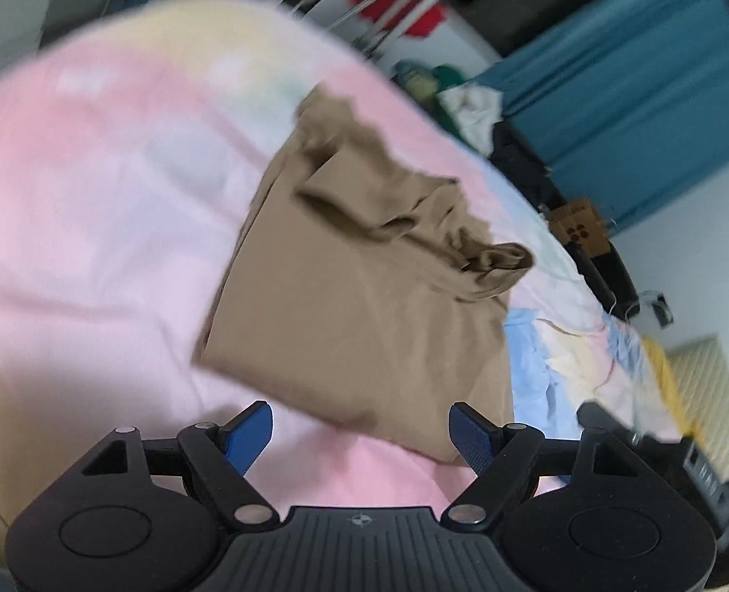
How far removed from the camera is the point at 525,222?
27.71 inches

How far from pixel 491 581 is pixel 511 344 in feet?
1.37

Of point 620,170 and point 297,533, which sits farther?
point 620,170

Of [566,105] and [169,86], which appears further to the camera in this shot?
[566,105]

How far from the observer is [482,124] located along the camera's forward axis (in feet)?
3.88

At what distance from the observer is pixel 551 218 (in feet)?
5.86

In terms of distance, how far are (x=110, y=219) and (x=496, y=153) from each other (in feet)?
4.41

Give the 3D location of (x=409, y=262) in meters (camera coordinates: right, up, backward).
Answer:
(0.040, 0.031, -0.326)

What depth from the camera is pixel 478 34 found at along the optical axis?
1310mm

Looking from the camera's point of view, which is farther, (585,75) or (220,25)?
(585,75)

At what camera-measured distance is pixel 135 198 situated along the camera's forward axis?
0.587 ft

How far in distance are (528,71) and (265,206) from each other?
1670 millimetres

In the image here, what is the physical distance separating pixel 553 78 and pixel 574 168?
535mm

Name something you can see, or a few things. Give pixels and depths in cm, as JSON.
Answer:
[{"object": "tan garment", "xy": [358, 293], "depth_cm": 26.4}, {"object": "pastel bed cover", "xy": [90, 200], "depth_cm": 15.3}]

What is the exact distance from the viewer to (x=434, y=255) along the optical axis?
35.9cm

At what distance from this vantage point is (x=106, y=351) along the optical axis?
0.14 meters

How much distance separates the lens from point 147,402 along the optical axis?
0.14m

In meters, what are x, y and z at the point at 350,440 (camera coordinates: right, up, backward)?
(-0.008, -0.087, -0.208)
